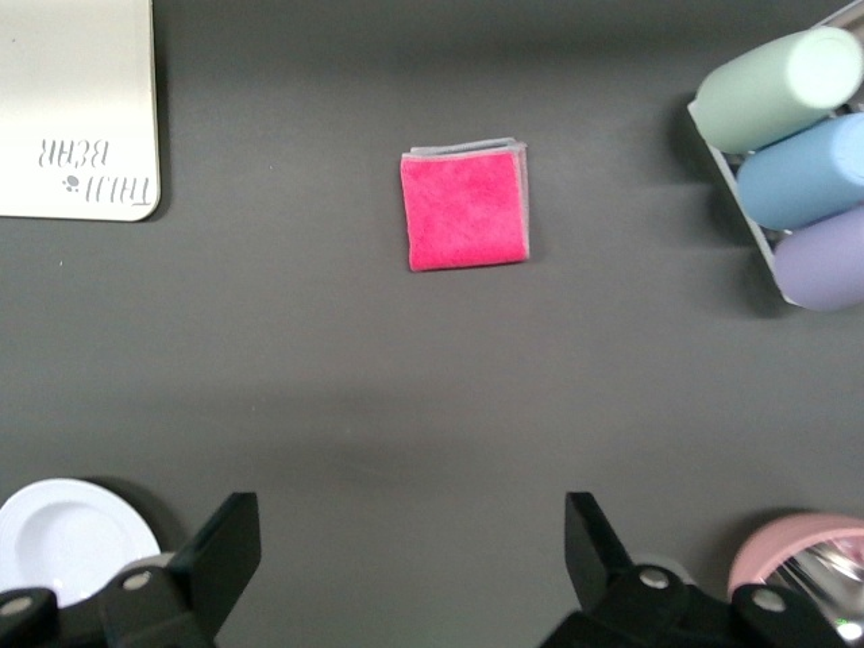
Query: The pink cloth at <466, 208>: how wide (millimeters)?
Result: around 124 mm
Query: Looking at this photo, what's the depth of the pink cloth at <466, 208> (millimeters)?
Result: around 520 mm
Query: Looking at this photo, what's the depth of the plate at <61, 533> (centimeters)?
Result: around 63.9 cm
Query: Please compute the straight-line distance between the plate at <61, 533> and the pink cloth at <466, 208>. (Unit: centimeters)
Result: around 63.0 cm
